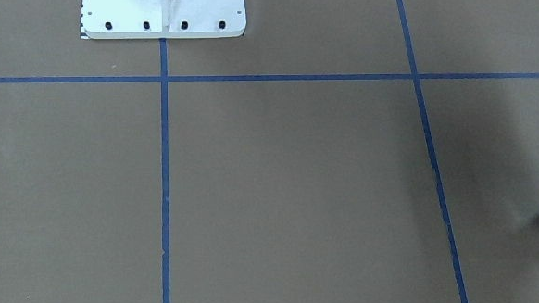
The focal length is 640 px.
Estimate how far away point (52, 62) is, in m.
1.01
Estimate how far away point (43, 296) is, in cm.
84.2
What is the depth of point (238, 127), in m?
0.97
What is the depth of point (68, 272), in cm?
85.9
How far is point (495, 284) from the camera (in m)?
0.88
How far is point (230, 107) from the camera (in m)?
0.98
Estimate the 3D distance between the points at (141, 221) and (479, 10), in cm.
68.9
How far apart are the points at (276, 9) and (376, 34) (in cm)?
17.1
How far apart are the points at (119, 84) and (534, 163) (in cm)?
64.2
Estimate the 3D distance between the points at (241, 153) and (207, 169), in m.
0.06
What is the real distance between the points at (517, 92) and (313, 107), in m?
0.33
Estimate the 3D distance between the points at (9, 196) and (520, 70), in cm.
82.7
